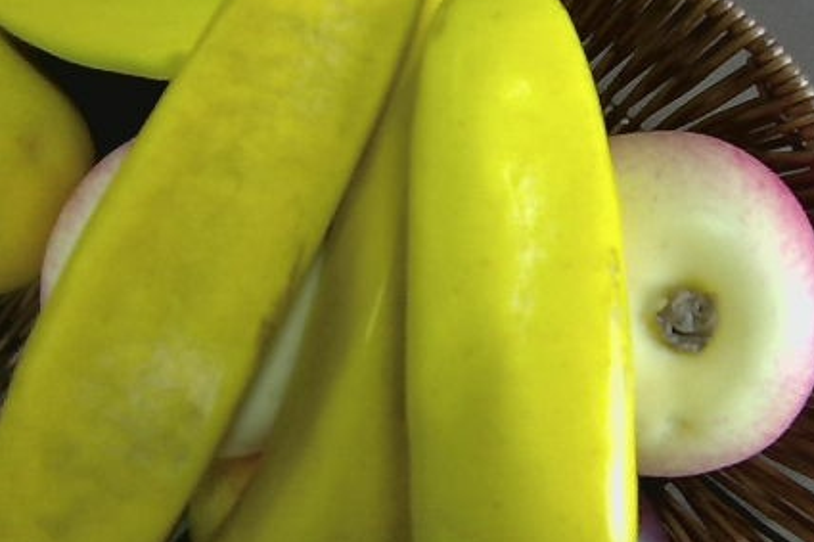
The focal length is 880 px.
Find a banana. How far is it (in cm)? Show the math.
Pixel: (142, 351)
Edge pixels: (107, 192), (293, 286)
Size in pixels = √((293 - 107)² + (286 - 192)²) = 208 px
Physical size ≈ 3.5 cm
Depth = focal length × physical size / size in pixels = 880 × 3.5 / 208 = 14.8 cm
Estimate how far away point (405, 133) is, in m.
0.162
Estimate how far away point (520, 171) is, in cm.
14.3
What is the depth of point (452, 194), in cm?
14.3
